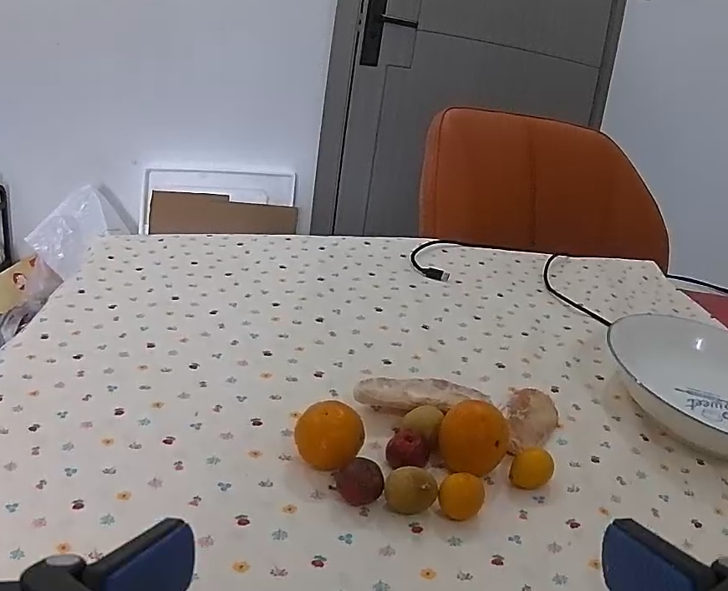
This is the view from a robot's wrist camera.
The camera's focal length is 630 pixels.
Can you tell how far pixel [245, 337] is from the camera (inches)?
18.8 inches

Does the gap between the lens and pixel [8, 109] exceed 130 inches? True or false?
false

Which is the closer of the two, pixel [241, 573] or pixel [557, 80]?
pixel [241, 573]

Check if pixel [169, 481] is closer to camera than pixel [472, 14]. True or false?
true

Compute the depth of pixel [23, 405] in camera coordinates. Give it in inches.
14.1 inches

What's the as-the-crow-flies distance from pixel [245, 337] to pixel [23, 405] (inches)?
7.1 inches

